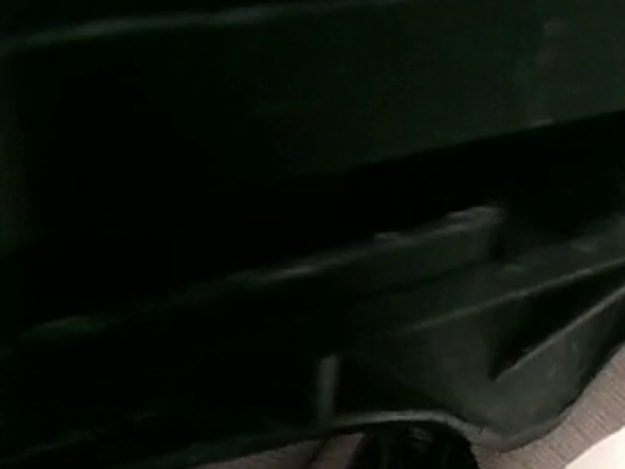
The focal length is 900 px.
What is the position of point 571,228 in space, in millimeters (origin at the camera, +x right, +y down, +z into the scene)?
(20, -1, 69)

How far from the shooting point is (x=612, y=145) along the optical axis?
7.5 cm

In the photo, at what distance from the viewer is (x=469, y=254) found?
64 millimetres

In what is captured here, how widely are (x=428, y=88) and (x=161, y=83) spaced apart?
0.015m

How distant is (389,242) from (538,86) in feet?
0.045

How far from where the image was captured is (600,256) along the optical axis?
0.230 ft

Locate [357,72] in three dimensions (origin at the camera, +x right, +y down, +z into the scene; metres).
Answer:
(0.002, -0.008, 0.046)

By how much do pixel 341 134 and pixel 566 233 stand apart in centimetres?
2.7

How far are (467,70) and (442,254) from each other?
1.6 cm

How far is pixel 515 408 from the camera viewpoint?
107 millimetres

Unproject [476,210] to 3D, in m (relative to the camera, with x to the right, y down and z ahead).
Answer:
(0.012, -0.002, 0.063)

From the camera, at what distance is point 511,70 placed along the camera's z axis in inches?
2.03

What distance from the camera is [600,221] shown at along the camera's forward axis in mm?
69

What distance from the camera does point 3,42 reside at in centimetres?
3.7

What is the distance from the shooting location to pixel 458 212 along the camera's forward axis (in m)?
0.062

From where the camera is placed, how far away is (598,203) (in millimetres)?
70

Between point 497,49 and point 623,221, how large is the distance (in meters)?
0.027
